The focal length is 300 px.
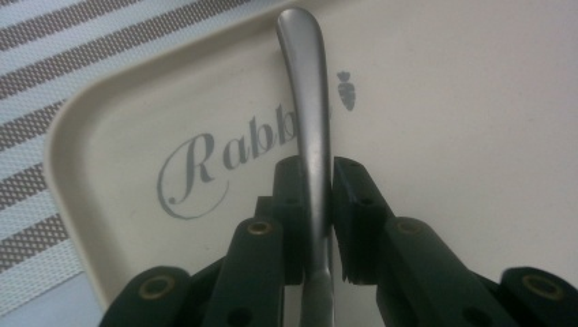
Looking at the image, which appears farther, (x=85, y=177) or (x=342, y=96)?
(x=342, y=96)

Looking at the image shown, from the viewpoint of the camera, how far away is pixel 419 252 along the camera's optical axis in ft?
0.209

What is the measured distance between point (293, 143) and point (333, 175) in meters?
0.039

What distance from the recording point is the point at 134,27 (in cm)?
14.1

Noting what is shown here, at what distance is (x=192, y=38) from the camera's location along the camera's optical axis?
12.9 centimetres

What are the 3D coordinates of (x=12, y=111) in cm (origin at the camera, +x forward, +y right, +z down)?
(12.6, -11.8, -2.3)

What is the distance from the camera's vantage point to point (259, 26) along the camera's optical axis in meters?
0.139

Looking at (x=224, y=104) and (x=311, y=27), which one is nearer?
(x=311, y=27)

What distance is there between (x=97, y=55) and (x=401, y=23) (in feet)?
0.493

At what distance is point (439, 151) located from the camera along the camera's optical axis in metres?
0.141

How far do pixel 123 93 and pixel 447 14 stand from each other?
168 millimetres

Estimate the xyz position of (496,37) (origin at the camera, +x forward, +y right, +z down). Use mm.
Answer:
(159, 113, -69)

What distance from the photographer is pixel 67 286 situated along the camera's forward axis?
11.3 cm

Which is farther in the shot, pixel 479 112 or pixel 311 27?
pixel 479 112

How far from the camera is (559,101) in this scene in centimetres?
15.5

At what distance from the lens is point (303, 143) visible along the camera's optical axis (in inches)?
3.96

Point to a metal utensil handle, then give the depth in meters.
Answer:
[308, 102], 0.104 meters

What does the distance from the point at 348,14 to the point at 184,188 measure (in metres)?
0.117
